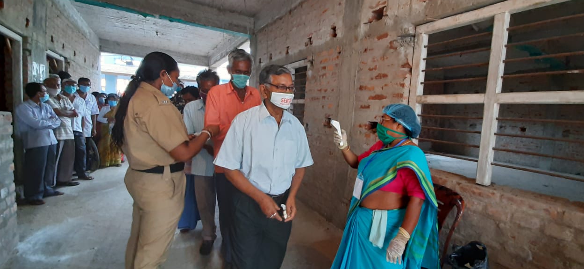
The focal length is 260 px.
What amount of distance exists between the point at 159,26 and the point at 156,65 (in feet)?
19.9

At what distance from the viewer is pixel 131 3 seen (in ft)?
14.6

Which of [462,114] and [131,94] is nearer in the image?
[131,94]

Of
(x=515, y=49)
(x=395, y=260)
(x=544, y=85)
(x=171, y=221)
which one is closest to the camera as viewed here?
(x=395, y=260)

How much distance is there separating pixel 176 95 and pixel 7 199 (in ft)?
5.67

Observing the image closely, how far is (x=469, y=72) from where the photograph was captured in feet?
22.6

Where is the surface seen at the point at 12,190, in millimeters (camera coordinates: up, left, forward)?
(-500, 2493, 2363)

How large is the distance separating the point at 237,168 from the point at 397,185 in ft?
3.11

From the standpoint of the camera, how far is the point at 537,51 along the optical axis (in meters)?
4.37

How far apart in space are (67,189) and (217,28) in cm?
380

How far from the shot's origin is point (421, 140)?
2392 mm

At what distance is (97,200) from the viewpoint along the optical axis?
3.83 meters

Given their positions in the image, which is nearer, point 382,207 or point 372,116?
point 382,207

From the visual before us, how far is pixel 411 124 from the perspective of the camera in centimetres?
159

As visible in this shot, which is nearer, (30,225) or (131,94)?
(131,94)

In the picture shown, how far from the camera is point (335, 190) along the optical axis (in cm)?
339

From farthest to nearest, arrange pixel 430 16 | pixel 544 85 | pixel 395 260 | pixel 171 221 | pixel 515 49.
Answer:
pixel 544 85
pixel 515 49
pixel 430 16
pixel 171 221
pixel 395 260

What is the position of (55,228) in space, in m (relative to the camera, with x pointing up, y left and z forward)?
(-1.04, 2.63, 2.95)

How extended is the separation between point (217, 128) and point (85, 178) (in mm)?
4280

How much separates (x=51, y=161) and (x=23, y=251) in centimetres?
187

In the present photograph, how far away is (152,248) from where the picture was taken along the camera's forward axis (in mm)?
1674

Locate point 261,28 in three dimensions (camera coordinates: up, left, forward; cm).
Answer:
(226, 65, 563)

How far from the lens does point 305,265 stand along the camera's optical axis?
2506 millimetres
